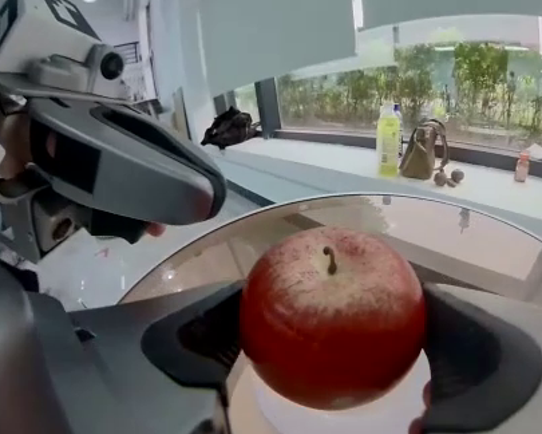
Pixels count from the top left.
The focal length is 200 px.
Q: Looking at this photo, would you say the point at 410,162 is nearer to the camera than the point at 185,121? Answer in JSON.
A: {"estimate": true}
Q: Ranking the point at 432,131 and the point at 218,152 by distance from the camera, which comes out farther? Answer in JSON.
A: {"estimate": "point at 218,152"}
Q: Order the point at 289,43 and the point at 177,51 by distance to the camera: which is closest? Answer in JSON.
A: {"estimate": "point at 289,43"}
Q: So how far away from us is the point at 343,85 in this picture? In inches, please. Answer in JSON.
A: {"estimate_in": 37.7}
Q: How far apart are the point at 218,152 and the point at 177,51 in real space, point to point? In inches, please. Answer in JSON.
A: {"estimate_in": 55.5}
